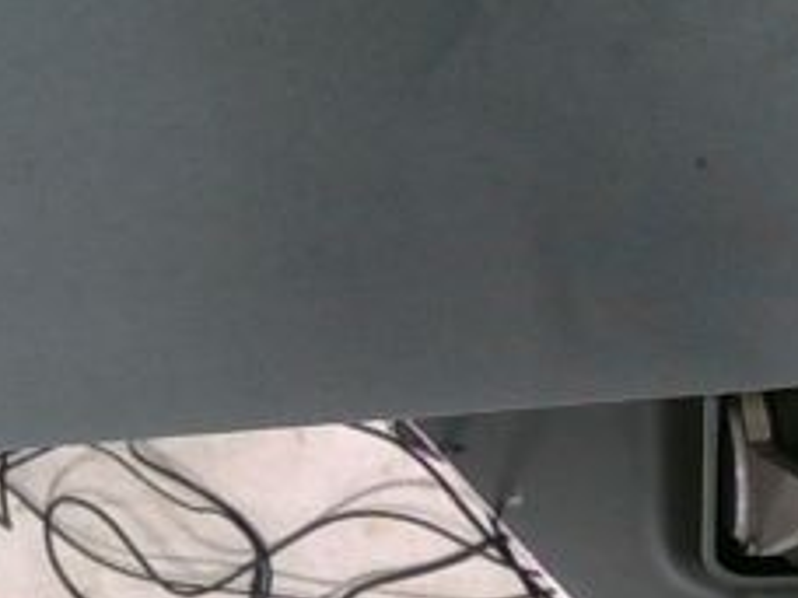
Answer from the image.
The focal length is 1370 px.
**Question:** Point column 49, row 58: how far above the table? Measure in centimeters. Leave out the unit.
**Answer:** 0.0

